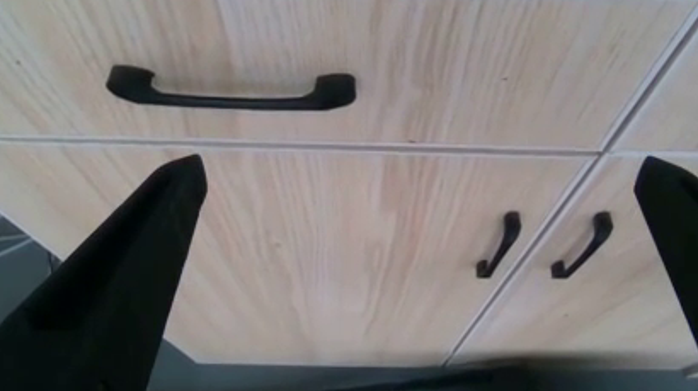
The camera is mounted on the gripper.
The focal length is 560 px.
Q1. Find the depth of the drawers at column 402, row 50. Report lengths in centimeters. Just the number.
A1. 27.6

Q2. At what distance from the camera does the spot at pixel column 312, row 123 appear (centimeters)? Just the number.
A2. 33.4

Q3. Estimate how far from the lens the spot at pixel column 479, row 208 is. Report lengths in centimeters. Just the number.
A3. 42.3

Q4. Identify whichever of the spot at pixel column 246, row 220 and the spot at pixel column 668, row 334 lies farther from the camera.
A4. spot at pixel column 668, row 334

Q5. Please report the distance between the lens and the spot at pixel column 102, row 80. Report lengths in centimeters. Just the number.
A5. 30.9

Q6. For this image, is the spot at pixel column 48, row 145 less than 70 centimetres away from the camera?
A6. yes

